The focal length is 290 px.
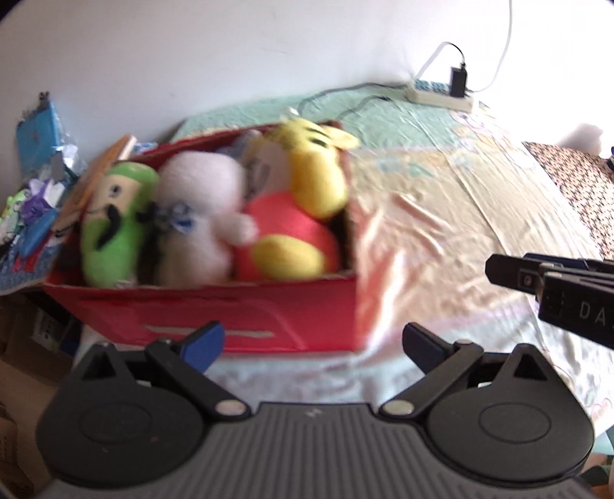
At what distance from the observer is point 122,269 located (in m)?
0.193

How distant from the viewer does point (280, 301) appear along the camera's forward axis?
6.94 inches

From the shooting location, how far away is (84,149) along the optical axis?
0.643 m

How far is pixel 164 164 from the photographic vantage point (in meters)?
0.297

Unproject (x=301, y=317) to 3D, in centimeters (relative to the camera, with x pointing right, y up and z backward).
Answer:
(-1.1, -4.3, -19.6)

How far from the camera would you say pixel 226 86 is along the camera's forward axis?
59.9 centimetres

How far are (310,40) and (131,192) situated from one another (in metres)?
0.565

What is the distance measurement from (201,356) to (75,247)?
249 millimetres

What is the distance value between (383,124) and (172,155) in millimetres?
395

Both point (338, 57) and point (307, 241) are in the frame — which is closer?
point (307, 241)

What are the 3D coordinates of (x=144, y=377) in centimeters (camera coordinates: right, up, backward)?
(-6.0, -4.3, -8.0)

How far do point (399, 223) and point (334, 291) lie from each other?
214mm

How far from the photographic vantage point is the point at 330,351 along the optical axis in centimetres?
26.1

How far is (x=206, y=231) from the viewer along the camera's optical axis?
192 mm

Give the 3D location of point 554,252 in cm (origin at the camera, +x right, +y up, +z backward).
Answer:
(33.0, 0.5, -29.6)

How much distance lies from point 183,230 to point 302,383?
0.168 meters

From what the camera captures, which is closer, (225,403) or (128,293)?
(225,403)

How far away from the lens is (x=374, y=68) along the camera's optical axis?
589mm

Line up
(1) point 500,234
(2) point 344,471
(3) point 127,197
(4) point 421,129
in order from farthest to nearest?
(4) point 421,129, (1) point 500,234, (3) point 127,197, (2) point 344,471

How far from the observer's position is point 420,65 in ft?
1.889

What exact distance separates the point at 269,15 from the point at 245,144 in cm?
49.2

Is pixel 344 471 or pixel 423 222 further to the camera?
pixel 423 222

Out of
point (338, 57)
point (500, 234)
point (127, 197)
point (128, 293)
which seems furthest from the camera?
point (338, 57)
